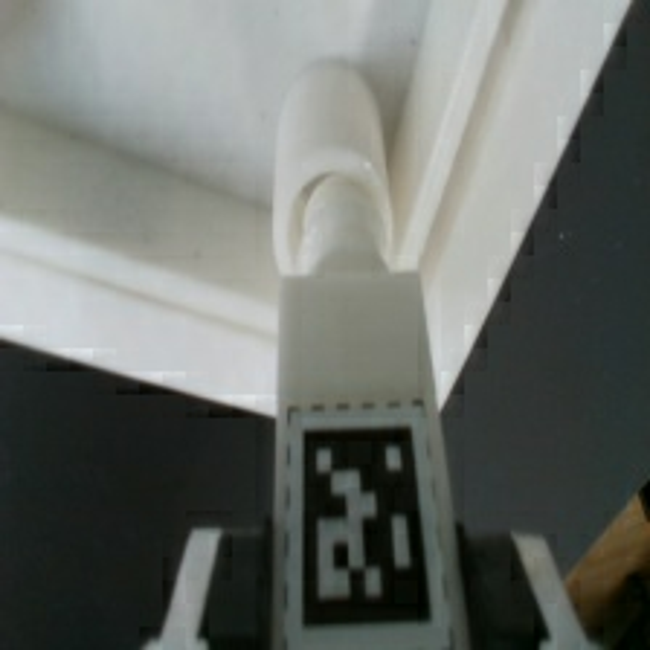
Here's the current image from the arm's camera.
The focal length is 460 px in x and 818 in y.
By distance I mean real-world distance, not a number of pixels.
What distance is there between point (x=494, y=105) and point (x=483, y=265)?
Just about 30mm.
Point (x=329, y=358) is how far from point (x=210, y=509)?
Somewhere around 173mm.
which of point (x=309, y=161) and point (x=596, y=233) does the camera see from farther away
That would be point (x=596, y=233).
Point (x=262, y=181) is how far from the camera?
Roughly 154mm.
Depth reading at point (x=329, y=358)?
Estimated at 80mm.
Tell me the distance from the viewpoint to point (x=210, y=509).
Point (x=210, y=509) sits about 234mm away.
